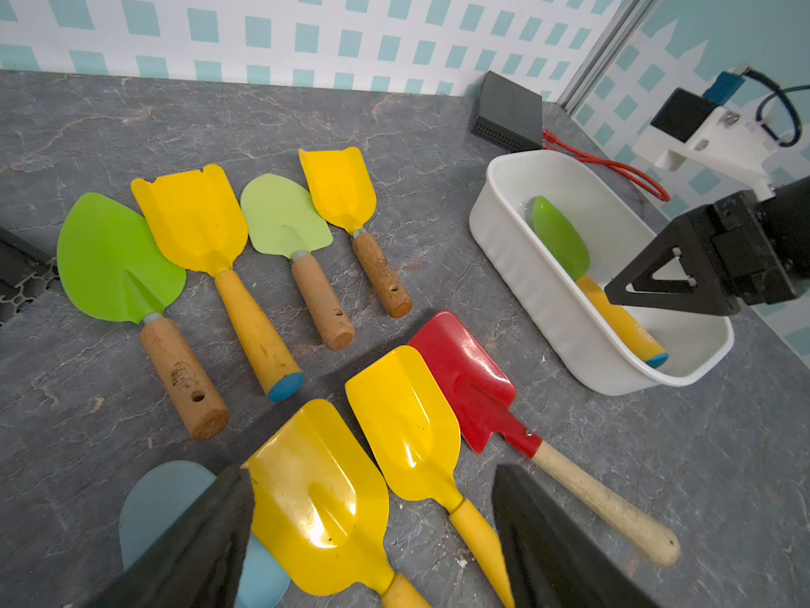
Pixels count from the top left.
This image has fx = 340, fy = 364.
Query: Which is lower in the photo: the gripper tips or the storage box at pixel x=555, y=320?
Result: the gripper tips
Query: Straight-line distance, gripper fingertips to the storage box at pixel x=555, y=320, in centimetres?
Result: 27.5
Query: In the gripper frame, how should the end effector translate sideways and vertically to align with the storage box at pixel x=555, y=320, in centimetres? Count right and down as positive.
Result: (17.0, 7.3)
